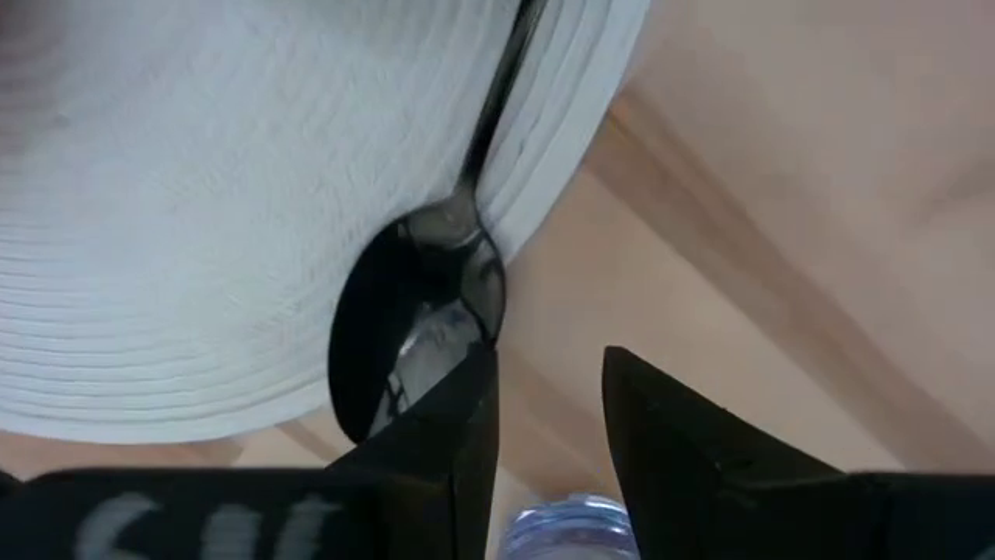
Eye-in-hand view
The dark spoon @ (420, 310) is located 4.1 cm from the end effector's fingertips.
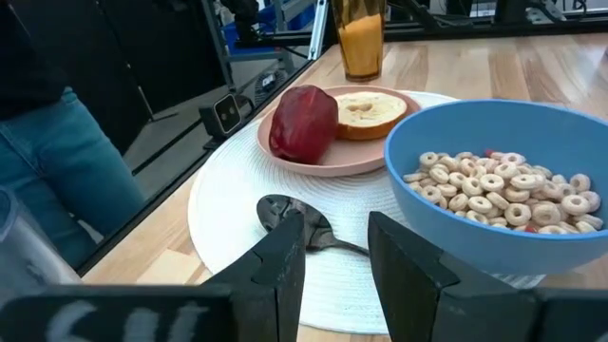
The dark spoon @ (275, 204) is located 17.5 cm from the end effector's fingertips.
